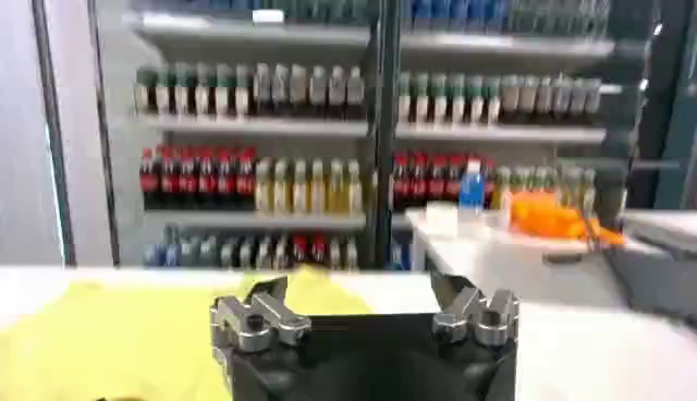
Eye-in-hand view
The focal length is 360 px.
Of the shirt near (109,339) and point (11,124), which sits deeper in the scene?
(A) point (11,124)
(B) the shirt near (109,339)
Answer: A
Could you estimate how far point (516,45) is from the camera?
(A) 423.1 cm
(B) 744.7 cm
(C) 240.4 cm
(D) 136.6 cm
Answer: D
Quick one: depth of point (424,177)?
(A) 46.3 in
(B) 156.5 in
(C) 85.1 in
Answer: A
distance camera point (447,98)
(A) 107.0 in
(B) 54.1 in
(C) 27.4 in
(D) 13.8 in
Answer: B
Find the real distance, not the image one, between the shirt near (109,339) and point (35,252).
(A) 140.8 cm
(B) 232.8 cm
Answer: B
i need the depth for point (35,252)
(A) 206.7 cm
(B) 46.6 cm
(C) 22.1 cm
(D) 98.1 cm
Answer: A
